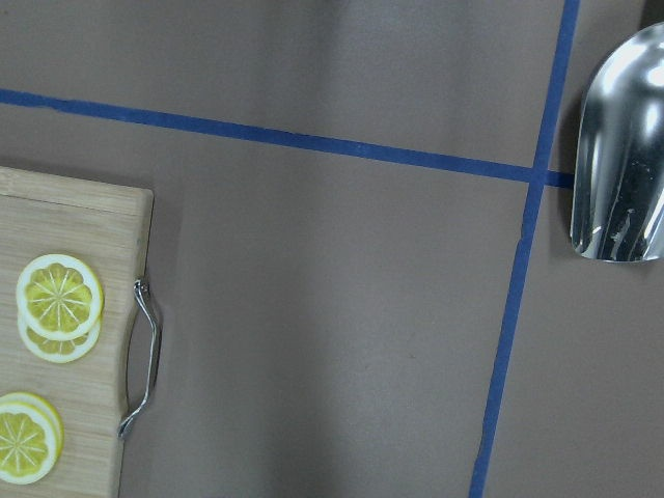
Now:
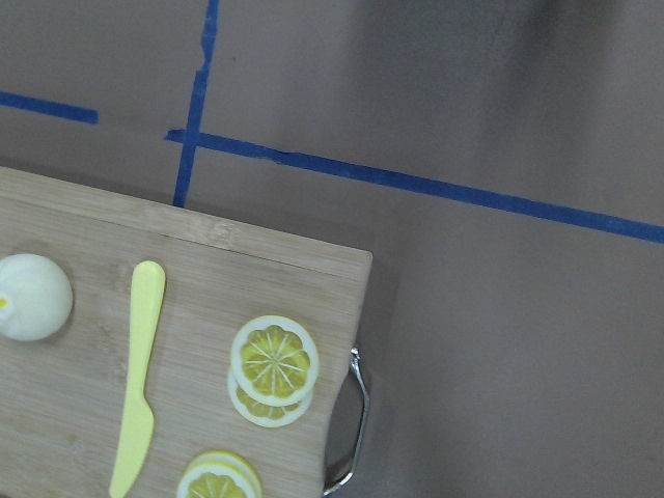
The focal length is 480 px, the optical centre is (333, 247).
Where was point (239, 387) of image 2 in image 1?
[28, 327]
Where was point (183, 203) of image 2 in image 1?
out of view
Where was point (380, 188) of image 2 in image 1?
[155, 129]
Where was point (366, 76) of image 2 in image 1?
[133, 24]
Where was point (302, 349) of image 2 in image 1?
[83, 283]
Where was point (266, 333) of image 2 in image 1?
[48, 272]
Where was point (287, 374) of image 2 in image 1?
[72, 308]
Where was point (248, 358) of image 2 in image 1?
[33, 297]
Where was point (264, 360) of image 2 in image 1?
[48, 298]
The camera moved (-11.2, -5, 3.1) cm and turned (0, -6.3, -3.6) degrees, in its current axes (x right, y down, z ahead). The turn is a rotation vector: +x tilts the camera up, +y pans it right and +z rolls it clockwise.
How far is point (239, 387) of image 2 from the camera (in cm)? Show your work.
In image 1: (28, 327)
Lens distortion: small
Corrected for the turn = (28, 327) rotated by (0, 6.3, 3.6) degrees = (93, 306)
Shift in x = 93 - 239 = -146 px
Pixels from centre = 93 - 333 = -240 px
Depth = (focal length * move right - pixels from centre * move ahead) / shift = (480 * (-11.2) - (-240) * 3.1) / (-146) = (-5376 - (-744)) / (-146) = -4632 / (-146) = 31.7 cm
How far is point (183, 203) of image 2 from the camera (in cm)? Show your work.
In image 1: out of view, so can't triangulate
Depth ~ 33.7 cm
